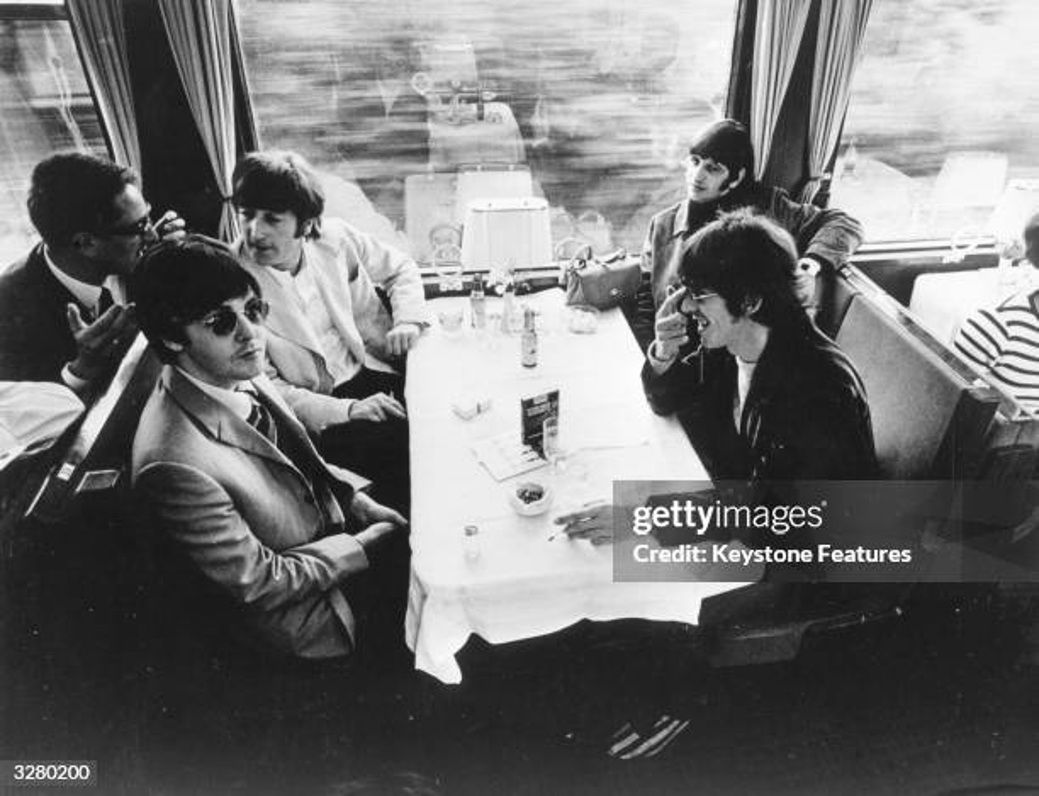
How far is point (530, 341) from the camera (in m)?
2.498
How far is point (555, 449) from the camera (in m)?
2.062
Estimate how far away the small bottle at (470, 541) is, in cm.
179.3
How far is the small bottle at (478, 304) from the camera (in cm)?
273.6
